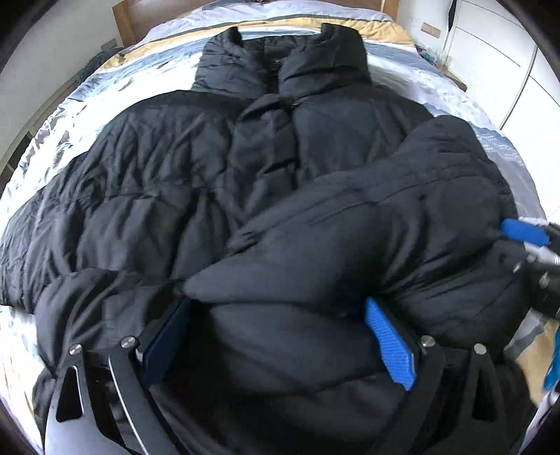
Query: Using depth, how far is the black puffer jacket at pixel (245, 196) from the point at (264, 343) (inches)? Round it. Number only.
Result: 4
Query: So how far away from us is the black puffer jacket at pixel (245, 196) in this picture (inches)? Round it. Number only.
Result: 6
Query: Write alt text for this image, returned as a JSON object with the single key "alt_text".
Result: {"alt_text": "Black and blue grippers at a black puffer jacket laid on a bed, with one sleeve folded across its front"}
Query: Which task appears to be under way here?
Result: A jacket seems to be getting folded on a bed.
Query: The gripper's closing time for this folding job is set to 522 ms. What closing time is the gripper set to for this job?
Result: The gripper's closing time is set to 522 ms.
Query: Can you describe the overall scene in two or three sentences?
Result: A black puffer jacket lies spread out on a bed with patterned bedding, with one sleeve folded across its front. Black gripper fingers with blue parts reach in from the bottom of the view, and another similar gripper shows at the right edge. A wooden headboard, pale walls and a wall outlet are visible in the background.
